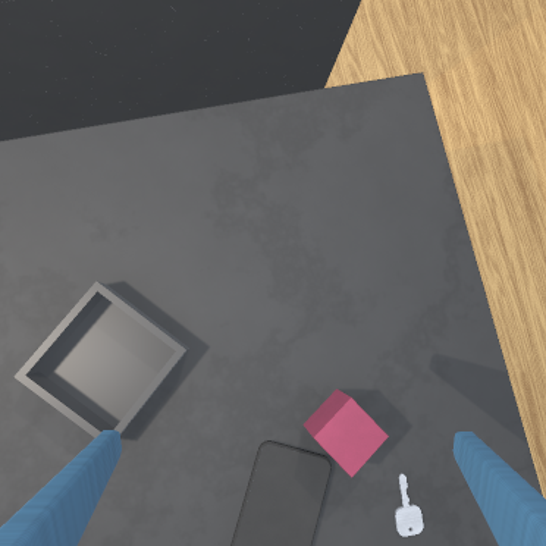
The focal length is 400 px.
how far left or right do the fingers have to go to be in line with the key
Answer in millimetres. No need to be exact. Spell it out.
One hundred nineteen millimetres right
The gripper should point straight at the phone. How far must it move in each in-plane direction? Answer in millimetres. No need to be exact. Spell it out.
Two millimetres left, then two hundred eight millimetres down
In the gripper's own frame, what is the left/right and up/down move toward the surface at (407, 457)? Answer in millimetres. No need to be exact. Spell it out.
One hundred twenty-two millimetres right, then one hundred eighty-four millimetres down
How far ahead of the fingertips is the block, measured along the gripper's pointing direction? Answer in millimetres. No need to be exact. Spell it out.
One hundred eighty-five millimetres
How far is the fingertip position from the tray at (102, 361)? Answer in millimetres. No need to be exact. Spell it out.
Two hundred eighty-five millimetres
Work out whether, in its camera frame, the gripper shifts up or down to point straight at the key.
Down
